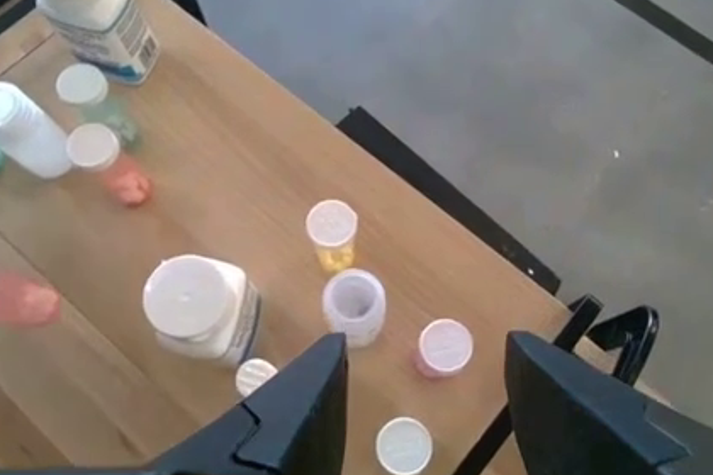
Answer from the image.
Operator: how far is the pink bottle seen at (94,150) off the gripper centerline, left or right? Report lengths in m.
Robot: 0.169 left
Operator: How far would the fingers have to move in a straight line to touch the white-capped bottle seen at (11,121)? Report lengths in m. Leave out the unit.
Robot: 0.309
Operator: In the tool frame, what's the up-or-down component of the offset to the pink bottle seen at (94,150) from the tool axis? Report lengths in m.
Robot: 0.007 up
Operator: What's the along-axis gap between the gripper tips and the pink bottle seen at (94,150)? Report lengths in m. Leave out the unit.
Robot: 0.205
